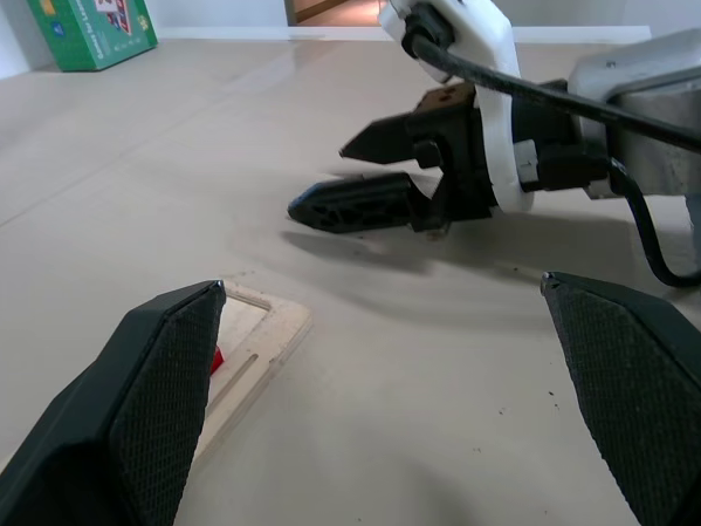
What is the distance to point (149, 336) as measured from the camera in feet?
0.229

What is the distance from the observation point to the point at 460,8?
164mm

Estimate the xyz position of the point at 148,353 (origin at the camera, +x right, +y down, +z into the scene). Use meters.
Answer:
(-0.030, 0.013, 0.067)

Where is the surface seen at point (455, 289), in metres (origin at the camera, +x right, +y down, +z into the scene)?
(0.047, 0.012, 0.206)

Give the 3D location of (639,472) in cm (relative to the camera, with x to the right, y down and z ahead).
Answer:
(4.4, 3.2, 6.9)

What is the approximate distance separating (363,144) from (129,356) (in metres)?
0.228

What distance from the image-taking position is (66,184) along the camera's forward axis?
322 mm

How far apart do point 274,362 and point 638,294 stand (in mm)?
133

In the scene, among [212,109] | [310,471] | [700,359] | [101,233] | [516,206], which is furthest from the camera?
[212,109]

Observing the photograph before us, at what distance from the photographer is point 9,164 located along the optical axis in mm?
357

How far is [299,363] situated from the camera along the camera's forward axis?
18.2 cm

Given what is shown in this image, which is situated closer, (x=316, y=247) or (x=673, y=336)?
(x=673, y=336)

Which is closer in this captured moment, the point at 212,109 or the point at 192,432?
the point at 192,432

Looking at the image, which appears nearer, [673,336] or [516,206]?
[673,336]

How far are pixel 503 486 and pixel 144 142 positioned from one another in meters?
0.357

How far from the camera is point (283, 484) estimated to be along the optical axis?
142mm

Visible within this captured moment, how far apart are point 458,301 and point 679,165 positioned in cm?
9.6

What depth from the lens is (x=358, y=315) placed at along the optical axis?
200mm

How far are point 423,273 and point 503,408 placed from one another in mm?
77

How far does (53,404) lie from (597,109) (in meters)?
0.164

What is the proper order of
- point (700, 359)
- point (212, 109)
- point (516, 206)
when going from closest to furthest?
point (700, 359) → point (516, 206) → point (212, 109)

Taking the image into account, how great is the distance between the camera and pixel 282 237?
249mm

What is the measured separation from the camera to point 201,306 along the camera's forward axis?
9.0 cm
